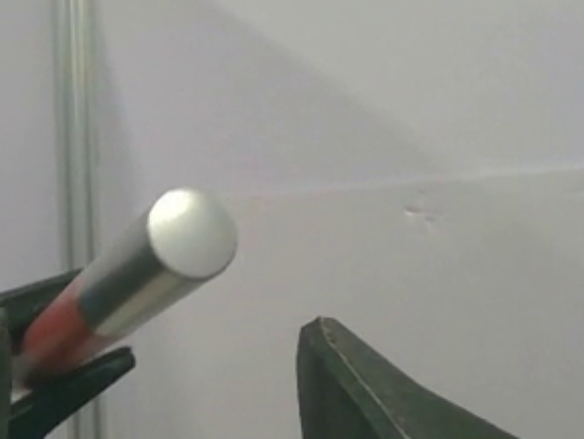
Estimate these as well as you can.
Query: Can you tell if the spot at pixel (465,77) is closer to the camera than the spot at pixel (87,342)? (Y/N)
Result: N.
Query: The spot at pixel (21,69) is less than 0.47 meters from camera, true? (Y/N)
Result: N.
Query: If I'm looking through this camera, how far away is the spot at pixel (506,179)? Give it in meters.
Result: 0.654
Query: How far back from the lens is the spot at pixel (413,108)? Give it in meters.
Result: 0.690
Query: How far is the spot at pixel (279,83) from me, looking through this camera? Give it in meters.
Result: 0.752
Query: Quick one: depth of the spot at pixel (395,102)? Give it in meters.
Result: 0.698
Query: Next, the distance between the spot at pixel (21,69) and the spot at pixel (395,102). Give it in meters.
Result: 0.366
